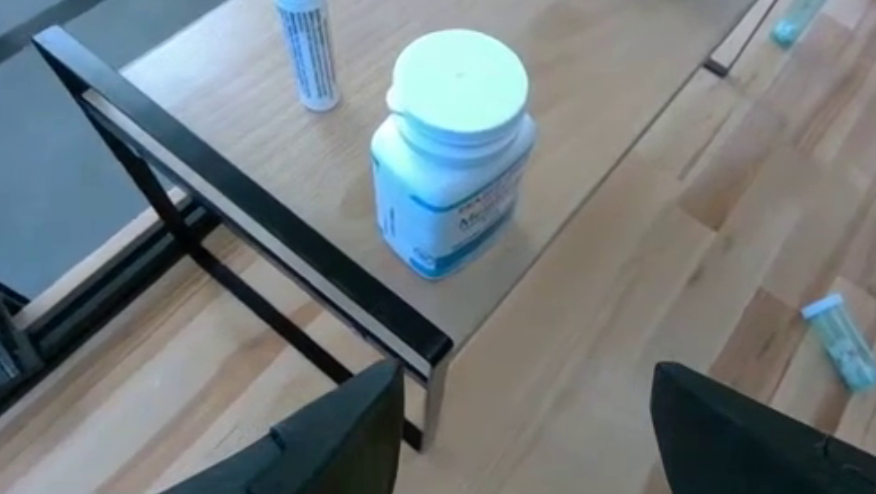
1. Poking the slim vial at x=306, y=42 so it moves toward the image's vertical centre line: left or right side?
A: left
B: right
A
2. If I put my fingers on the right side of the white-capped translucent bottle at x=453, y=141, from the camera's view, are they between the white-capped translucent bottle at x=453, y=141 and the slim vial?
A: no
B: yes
A
